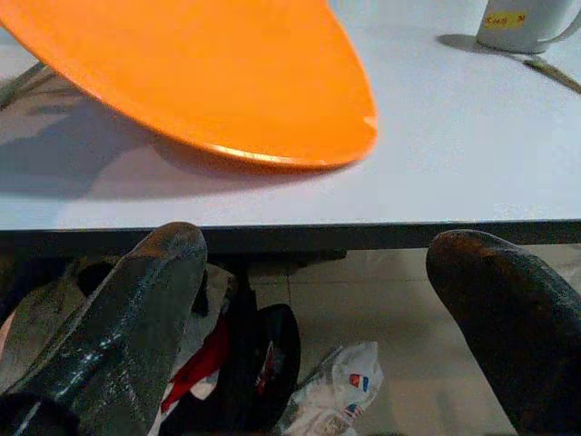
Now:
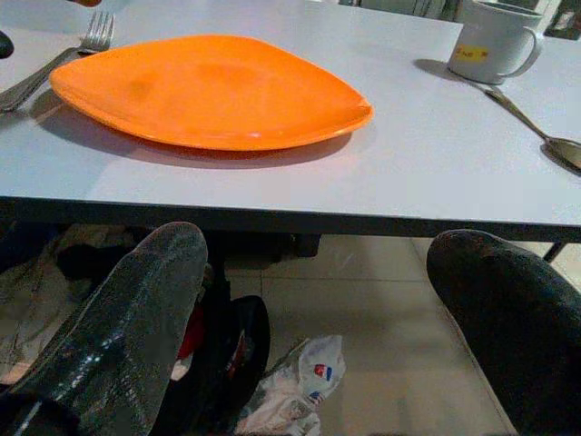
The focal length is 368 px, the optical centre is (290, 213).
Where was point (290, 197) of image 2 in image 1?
[284, 206]
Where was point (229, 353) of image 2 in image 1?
[257, 367]
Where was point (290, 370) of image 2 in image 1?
[323, 381]
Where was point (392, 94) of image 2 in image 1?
[413, 73]
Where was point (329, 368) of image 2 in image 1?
[365, 377]
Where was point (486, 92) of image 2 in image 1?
[525, 62]
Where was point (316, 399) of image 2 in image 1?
[353, 412]
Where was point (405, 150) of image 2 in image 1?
[431, 136]
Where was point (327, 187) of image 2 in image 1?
[332, 189]
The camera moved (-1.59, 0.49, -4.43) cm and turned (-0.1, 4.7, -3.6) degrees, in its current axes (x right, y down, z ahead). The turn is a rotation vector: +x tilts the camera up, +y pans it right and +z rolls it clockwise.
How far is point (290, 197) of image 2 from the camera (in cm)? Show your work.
In image 1: (284, 206)
Lens distortion: small
With the camera's turn undone = (284, 206) rotated by (0.1, -4.7, 3.6) degrees = (254, 204)
Shift in x = 254 - 290 = -36 px
Pixels from centre = 254 - 290 = -36 px
Depth = (focal length × move right - pixels from centre × move ahead) / shift = (368 × (-1.59) - (-36) × (-4.43)) / (-36) = (-585.12 - 159.48) / (-36) = -744.6 / (-36) = 20.7 cm
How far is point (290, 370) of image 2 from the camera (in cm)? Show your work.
In image 1: (323, 381)
Lens distortion: small
With the camera's turn undone = (323, 381) rotated by (0.1, -4.7, 3.6) degrees = (282, 381)
Shift in y = 381 - 370 = 11 px
Pixels from centre = 381 - 213 = 168 px
Depth = (focal length × move down - pixels from centre × move ahead) / shift = (368 × 0.49 - 168 × (-4.43)) / 11 = (180.32 - (-744.24)) / 11 = 924.56 / 11 = 84.1 cm
